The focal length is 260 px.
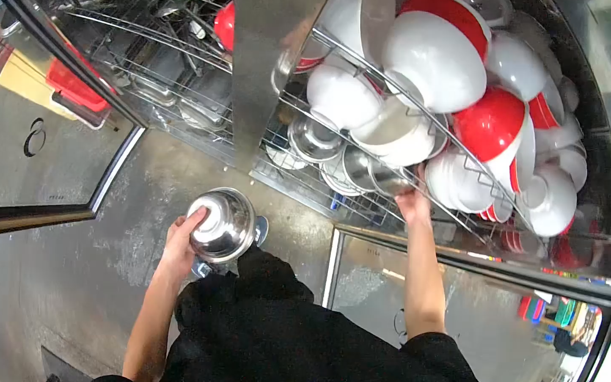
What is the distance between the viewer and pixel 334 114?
14.39 inches

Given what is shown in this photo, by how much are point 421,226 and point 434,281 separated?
14.0 cm

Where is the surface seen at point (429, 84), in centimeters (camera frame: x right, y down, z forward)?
(11.5, -10.3, 21.1)

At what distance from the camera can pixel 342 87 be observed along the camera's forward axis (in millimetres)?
337

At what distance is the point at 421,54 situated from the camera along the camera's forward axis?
202 mm

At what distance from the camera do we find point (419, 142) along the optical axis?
367mm

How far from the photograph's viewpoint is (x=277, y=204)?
1469 millimetres

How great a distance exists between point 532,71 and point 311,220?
130.8cm

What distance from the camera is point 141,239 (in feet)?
3.979

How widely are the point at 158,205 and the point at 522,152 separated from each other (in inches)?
59.17

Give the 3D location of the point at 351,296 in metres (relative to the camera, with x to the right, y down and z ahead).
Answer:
(0.290, 0.672, 1.544)

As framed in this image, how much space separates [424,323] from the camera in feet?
1.253

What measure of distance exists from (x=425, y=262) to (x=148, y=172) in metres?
1.389

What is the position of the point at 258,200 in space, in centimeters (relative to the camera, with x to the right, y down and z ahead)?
(-27.4, 5.3, 150.2)

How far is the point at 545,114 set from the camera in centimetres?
23.2

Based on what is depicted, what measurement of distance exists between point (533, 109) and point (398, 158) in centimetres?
23.3

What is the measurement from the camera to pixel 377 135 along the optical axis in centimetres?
45.3
